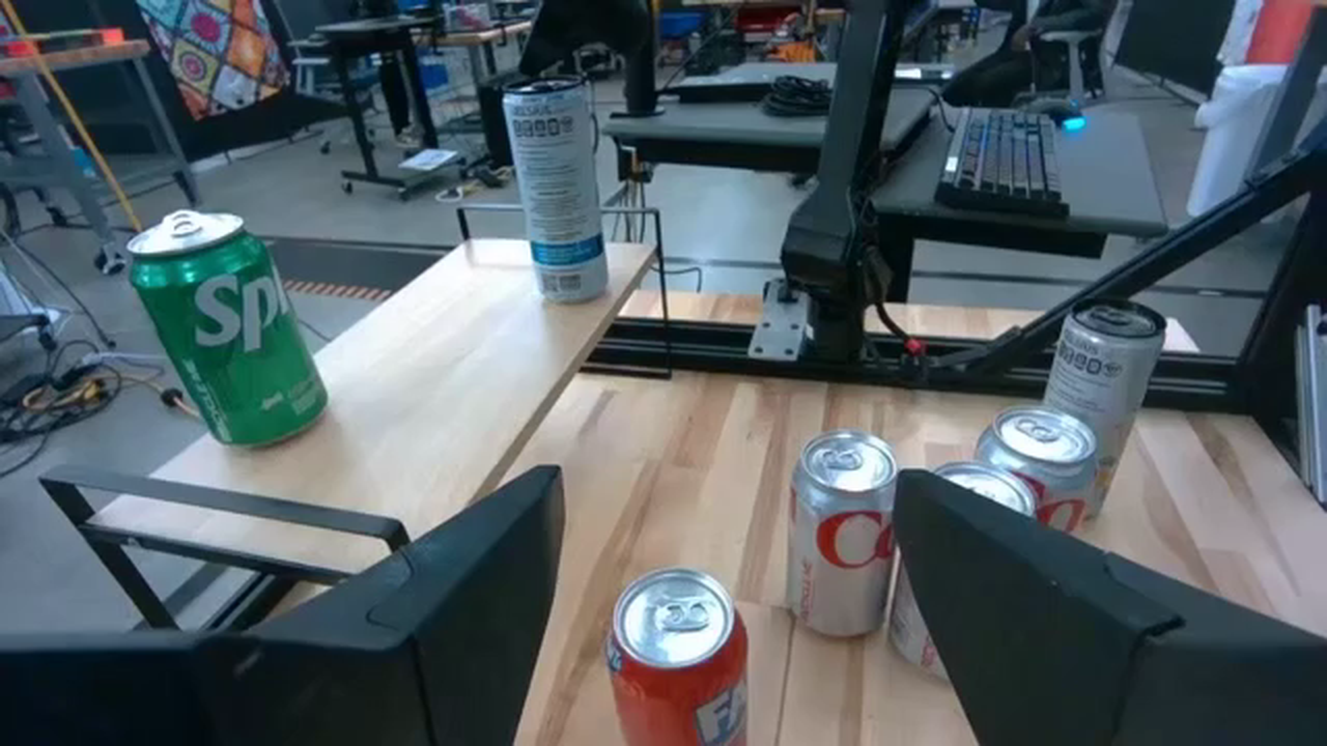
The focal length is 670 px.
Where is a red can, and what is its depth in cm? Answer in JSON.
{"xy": [679, 653], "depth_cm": 28.5}
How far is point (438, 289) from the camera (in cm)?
57.0
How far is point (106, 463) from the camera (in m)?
2.056
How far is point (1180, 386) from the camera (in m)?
0.593
